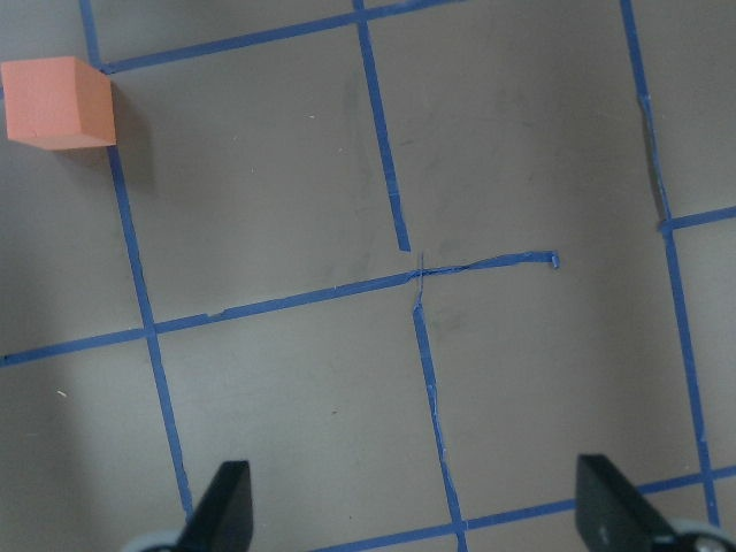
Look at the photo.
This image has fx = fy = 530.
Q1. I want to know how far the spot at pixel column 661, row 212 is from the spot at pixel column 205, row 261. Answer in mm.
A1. 420 mm

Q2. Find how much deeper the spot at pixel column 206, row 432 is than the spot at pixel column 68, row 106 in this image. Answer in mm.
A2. 76 mm

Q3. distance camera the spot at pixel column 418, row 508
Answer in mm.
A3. 503 mm

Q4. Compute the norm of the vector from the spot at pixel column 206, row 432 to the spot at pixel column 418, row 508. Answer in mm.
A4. 211 mm

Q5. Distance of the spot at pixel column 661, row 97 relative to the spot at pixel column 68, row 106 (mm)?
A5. 508 mm

